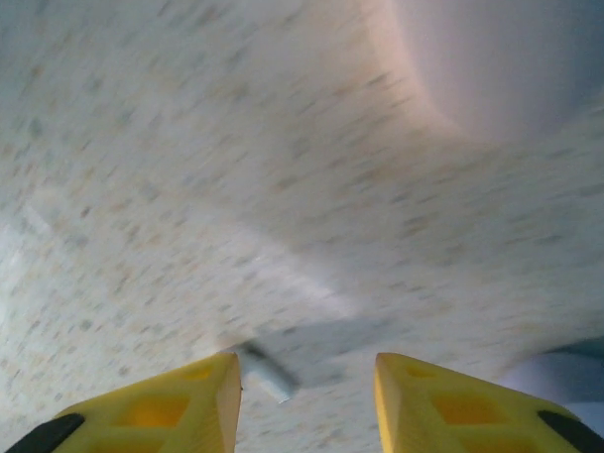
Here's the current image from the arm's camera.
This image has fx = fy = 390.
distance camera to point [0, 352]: 6.4 inches.
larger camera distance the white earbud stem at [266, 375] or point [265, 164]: The white earbud stem at [266, 375].
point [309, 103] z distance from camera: 4.1 inches.
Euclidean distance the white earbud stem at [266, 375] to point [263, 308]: 1.1 inches.
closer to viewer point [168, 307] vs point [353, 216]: Point [353, 216].
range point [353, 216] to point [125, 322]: 3.7 inches.
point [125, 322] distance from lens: 5.7 inches.
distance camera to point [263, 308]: 5.2 inches.
